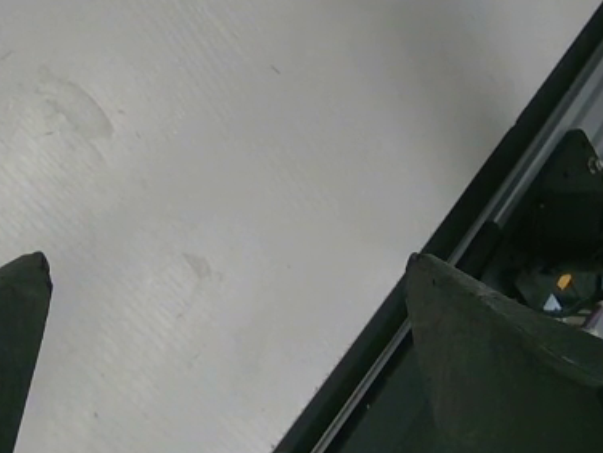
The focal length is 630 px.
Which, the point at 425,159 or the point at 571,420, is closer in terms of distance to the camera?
the point at 571,420

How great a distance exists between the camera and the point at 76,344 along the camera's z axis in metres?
0.314

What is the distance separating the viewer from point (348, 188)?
424 mm

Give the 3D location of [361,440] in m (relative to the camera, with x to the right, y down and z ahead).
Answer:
(0.038, 0.139, 0.421)

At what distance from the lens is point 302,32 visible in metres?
0.403

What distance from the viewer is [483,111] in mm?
507

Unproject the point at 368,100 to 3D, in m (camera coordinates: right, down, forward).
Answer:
(0.045, -0.086, 0.435)

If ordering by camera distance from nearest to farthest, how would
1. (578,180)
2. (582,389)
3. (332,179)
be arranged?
(582,389)
(332,179)
(578,180)

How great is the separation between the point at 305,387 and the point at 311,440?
35 millimetres

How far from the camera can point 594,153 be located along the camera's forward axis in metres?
0.579

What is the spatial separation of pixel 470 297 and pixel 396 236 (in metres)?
0.335

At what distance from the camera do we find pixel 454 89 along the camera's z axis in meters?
0.488

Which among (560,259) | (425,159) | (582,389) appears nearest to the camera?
(582,389)

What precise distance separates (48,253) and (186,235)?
78 mm

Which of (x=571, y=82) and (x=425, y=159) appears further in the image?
(x=571, y=82)

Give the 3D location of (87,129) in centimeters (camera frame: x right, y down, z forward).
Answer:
(-11.2, -5.1, 31.9)

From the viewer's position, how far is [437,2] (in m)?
0.479

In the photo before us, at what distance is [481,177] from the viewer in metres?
0.505

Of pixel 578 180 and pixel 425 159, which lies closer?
pixel 425 159

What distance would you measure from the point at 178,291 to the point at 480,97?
0.294 m

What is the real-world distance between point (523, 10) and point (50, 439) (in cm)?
48.4

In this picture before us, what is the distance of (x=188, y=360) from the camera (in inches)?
13.86

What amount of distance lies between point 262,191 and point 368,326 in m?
0.121
